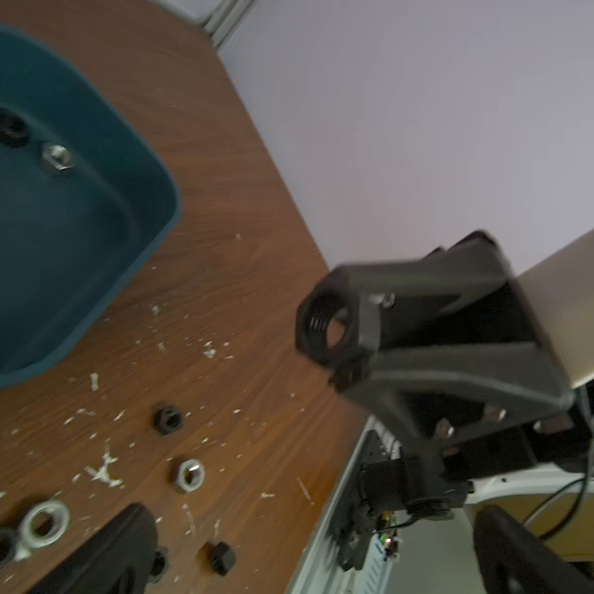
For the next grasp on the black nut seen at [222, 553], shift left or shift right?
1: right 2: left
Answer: 2
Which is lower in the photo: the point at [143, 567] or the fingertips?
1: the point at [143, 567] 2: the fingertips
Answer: 1
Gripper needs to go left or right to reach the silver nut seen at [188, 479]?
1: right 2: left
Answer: 2
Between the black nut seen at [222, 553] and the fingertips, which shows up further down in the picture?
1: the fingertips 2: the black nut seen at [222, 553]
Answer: 2
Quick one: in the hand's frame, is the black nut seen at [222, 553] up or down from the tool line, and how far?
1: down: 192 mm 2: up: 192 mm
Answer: 1
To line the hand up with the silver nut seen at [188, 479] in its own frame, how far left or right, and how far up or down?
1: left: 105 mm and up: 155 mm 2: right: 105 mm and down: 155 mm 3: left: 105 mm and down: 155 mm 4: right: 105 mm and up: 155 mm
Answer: 3
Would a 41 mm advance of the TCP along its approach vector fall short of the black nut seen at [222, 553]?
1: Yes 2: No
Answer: 1
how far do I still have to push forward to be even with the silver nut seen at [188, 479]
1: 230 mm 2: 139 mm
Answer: 2
